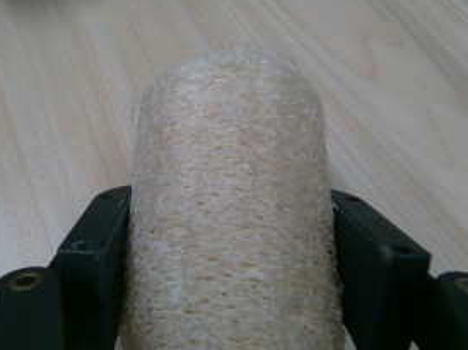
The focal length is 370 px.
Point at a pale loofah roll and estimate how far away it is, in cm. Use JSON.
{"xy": [231, 321], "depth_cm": 5.3}
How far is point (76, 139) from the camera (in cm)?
13.2
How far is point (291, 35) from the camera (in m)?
0.15
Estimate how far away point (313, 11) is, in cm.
15.8
